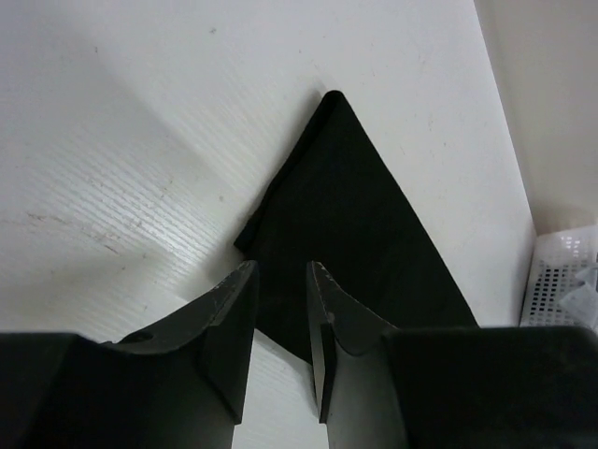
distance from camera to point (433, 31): 0.374 metres.
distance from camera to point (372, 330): 0.077 metres.
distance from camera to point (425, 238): 0.365 metres.
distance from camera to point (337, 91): 0.252 metres.
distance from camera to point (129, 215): 0.162 metres.
